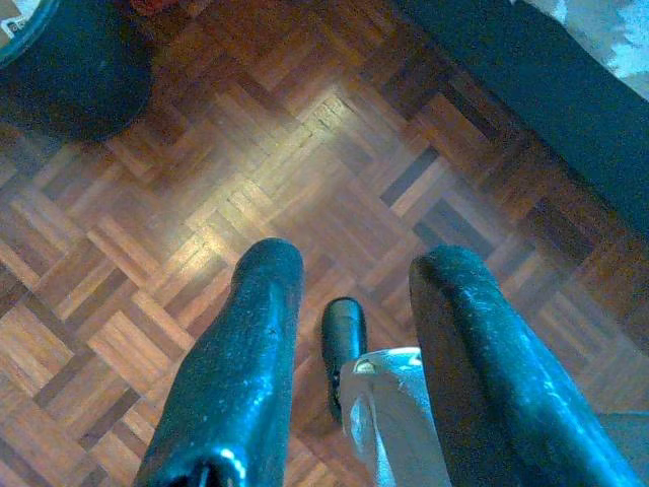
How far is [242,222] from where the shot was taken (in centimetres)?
65.7

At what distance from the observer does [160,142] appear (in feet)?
2.158

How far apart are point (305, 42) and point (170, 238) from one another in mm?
381

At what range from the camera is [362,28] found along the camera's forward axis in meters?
0.663

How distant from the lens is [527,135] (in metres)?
0.667

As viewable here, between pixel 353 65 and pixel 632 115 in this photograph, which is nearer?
pixel 632 115

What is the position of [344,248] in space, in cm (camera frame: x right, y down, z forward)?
(2.7, 0.7, 65.9)

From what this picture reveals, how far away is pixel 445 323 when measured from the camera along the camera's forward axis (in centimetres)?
7.7

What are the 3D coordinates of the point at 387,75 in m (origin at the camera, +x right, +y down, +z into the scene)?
(0.098, -0.271, 0.663)

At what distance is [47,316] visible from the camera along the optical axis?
0.651 meters

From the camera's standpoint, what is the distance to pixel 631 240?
671mm

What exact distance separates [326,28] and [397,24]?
11.5cm

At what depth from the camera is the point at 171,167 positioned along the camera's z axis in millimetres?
657

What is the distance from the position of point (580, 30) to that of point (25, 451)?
3.102ft

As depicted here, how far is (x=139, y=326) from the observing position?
0.652 metres

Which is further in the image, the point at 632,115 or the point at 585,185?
the point at 585,185

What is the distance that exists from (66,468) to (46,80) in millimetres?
578

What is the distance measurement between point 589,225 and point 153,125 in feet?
2.371

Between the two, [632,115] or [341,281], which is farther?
[341,281]

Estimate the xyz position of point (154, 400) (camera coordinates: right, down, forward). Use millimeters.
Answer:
(-271, 246, 649)

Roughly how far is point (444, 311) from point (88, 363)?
28.30 inches
